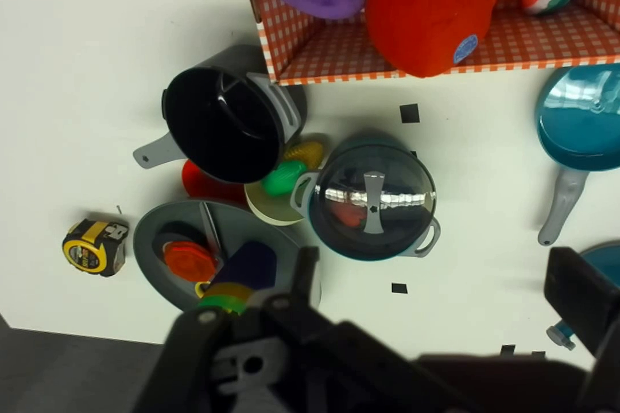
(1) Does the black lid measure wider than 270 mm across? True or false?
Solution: False
